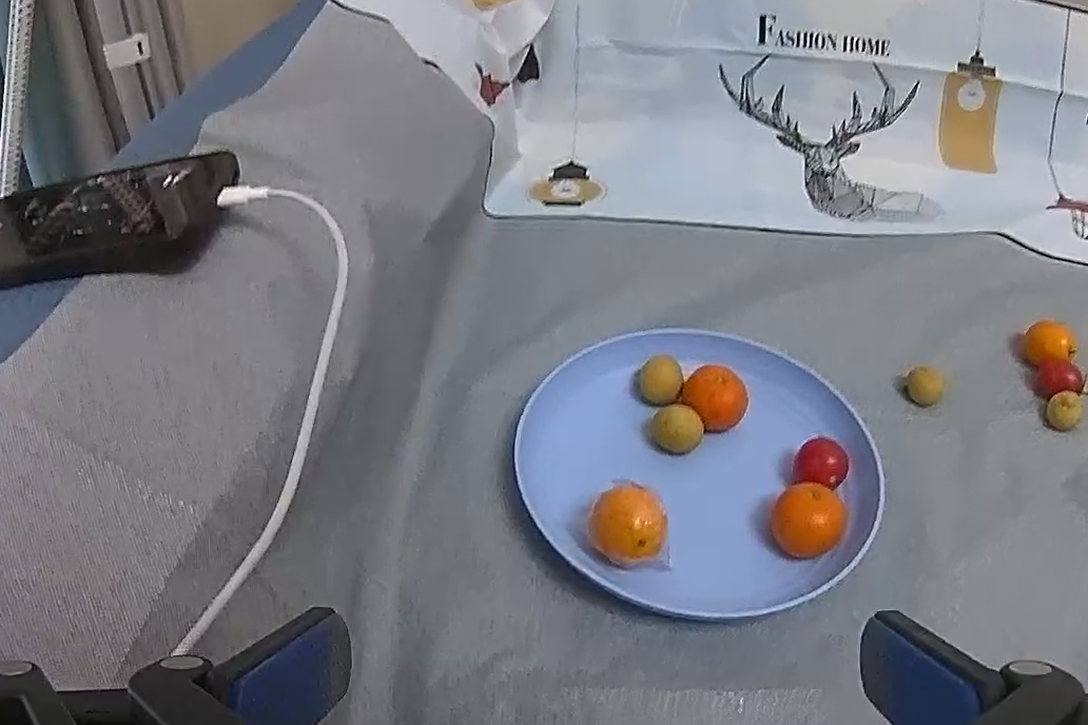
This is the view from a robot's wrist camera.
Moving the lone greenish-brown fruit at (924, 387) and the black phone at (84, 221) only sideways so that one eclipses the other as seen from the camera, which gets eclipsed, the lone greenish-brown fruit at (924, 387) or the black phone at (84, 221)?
The lone greenish-brown fruit.

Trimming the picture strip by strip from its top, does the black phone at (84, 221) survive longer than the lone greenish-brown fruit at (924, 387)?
No.

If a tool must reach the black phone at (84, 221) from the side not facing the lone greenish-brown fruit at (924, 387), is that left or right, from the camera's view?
Left.

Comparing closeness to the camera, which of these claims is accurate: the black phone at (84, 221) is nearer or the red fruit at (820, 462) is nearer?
The black phone is nearer.

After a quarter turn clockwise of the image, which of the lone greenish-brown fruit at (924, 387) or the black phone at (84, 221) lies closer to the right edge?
The black phone.

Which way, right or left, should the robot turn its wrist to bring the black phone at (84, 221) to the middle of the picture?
Left.

